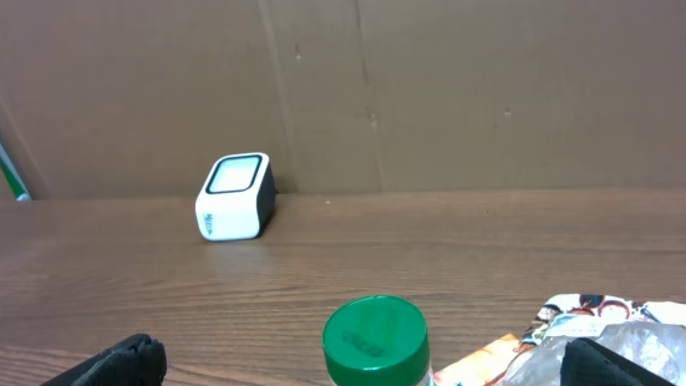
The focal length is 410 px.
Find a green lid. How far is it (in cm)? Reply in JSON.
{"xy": [376, 346], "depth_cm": 24.0}
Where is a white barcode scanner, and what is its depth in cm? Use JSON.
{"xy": [234, 203], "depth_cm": 55.0}
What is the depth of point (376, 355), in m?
0.23
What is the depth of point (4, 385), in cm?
36.6
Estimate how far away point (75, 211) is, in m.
0.77
